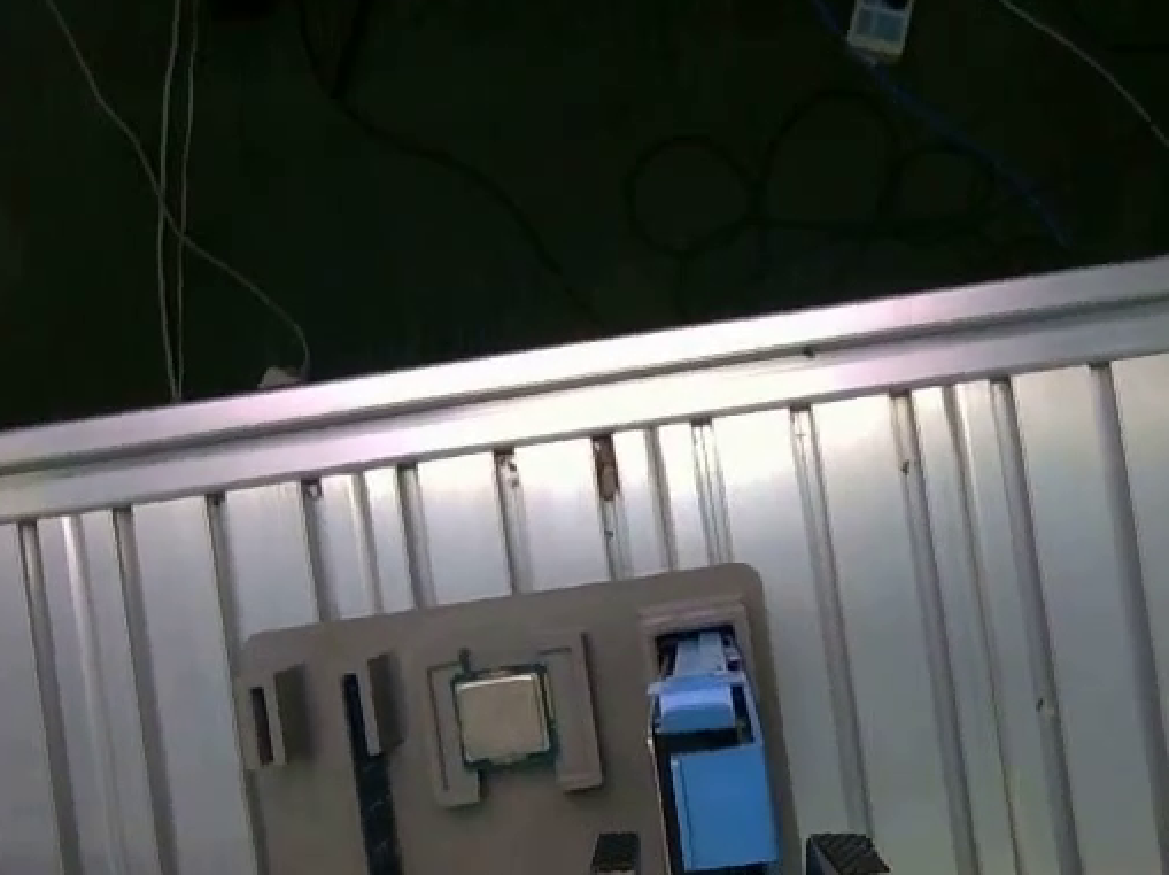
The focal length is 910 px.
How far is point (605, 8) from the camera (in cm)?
120.5
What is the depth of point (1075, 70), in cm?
119.4
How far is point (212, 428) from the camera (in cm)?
36.7
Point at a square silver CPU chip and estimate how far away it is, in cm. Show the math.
Position in the image: (501, 703)
Edges: (498, 674), (508, 763)
Apparent span = √((508 - 498)² + (763 - 674)²) = 90 px
Real span ≈ 3.4 cm
Depth = focal length · real span / apparent span = 910 · 3.4 / 90 = 34.4 cm
